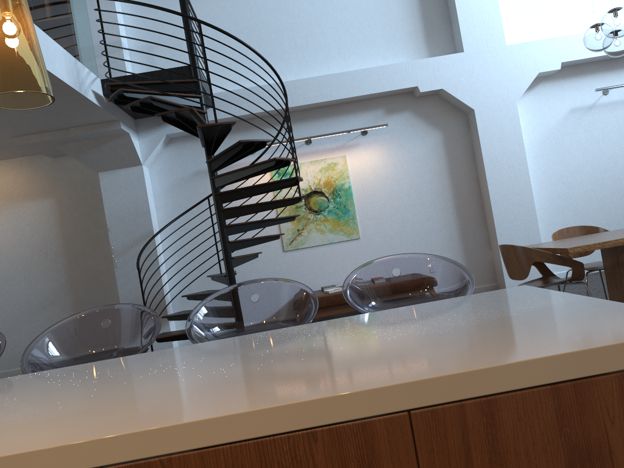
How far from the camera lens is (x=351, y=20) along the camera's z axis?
7.73 metres

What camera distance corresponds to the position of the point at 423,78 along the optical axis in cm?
744

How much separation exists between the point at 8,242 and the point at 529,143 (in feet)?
24.6

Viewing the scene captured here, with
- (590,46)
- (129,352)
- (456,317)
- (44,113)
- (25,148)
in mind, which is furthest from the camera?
(25,148)

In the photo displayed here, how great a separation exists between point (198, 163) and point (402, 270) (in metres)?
5.73

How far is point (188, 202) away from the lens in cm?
761

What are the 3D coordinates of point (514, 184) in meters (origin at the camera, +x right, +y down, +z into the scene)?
(2.79, -0.68, 7.45)

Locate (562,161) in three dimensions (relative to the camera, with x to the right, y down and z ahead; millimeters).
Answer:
(3600, -1039, 7777)

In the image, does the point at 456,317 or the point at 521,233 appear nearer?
the point at 456,317

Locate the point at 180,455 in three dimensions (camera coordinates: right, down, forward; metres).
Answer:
(-0.23, 0.39, 0.96)

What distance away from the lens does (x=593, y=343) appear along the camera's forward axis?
102 cm

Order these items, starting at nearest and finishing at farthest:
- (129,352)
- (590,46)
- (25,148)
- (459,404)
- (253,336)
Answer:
(459,404), (253,336), (129,352), (590,46), (25,148)

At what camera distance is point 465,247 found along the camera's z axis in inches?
304

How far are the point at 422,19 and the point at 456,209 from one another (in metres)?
2.78

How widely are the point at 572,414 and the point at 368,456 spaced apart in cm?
38

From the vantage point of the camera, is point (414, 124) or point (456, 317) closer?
point (456, 317)

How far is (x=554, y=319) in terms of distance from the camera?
127 cm

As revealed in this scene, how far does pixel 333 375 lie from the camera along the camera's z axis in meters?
1.11

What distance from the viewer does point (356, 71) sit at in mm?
7414

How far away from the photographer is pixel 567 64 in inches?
302

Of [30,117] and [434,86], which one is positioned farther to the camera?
[434,86]

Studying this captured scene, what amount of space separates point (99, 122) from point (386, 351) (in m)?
6.18

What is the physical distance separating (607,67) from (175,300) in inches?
277
